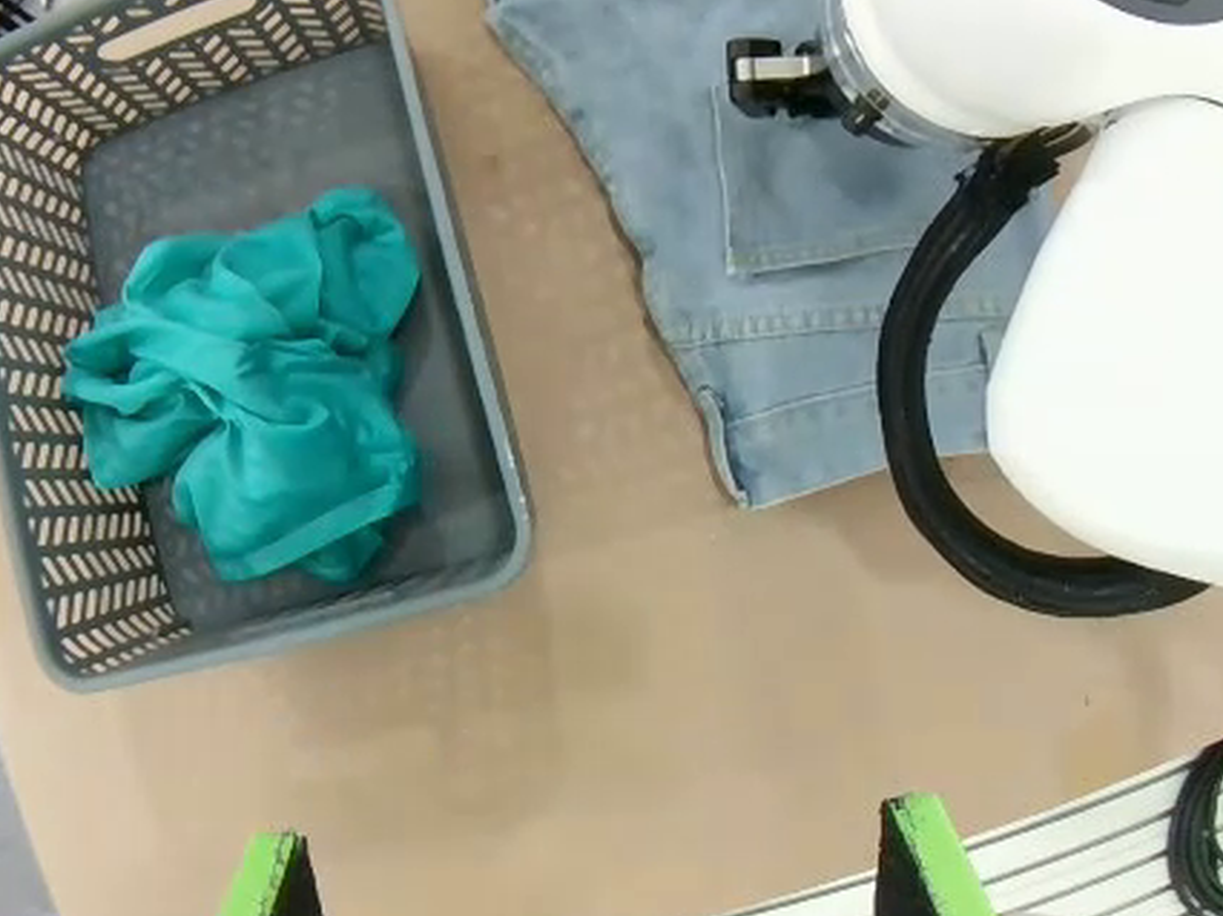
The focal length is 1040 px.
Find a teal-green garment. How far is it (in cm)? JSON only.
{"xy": [242, 363], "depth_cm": 40.0}
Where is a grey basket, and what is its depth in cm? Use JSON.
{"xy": [242, 84], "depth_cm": 52.1}
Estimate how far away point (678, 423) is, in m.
0.513
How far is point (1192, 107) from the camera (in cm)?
20.1
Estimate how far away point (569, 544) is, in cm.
51.8
